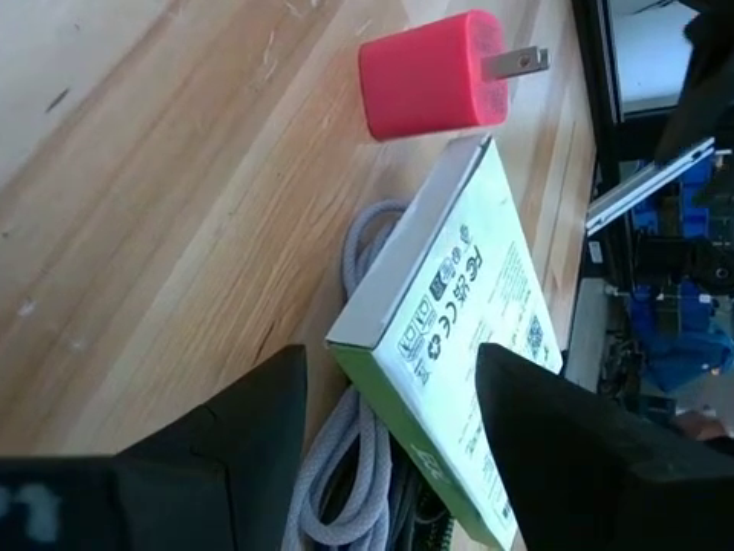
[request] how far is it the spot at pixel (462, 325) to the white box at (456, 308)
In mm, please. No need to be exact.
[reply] 6 mm.
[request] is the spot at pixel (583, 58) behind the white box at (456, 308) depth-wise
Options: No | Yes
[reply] Yes
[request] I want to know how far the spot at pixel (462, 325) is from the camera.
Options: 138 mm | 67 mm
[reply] 138 mm
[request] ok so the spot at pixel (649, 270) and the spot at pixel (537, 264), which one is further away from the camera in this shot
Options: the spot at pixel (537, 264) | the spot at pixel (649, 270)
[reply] the spot at pixel (649, 270)
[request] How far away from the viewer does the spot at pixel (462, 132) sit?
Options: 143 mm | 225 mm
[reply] 225 mm
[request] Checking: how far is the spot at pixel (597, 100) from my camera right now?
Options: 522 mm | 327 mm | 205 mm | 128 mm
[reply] 522 mm
